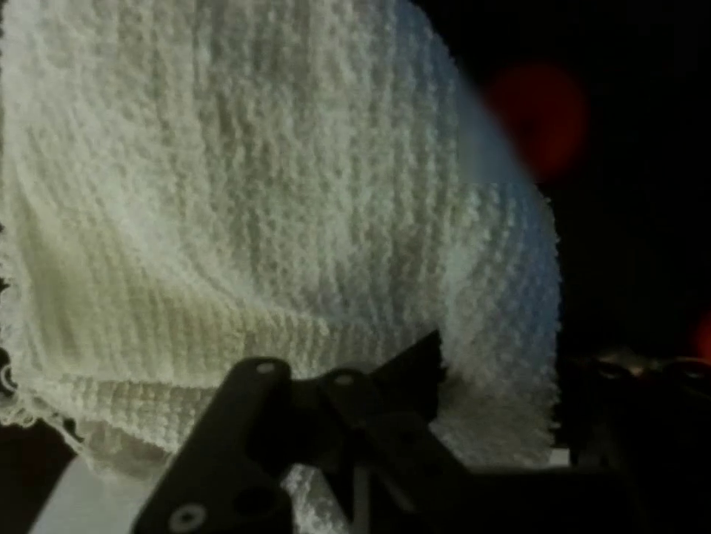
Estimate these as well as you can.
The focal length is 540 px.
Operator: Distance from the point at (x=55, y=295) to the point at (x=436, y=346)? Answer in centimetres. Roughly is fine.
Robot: Approximately 11 cm.
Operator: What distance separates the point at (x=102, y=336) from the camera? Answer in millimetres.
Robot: Approximately 167 mm.
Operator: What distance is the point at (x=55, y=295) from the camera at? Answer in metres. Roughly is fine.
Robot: Approximately 0.16 m.
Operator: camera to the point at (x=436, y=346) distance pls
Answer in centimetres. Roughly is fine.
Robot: Approximately 14 cm.
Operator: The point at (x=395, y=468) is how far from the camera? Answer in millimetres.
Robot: Approximately 86 mm.
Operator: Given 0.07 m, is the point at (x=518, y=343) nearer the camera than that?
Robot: Nope.
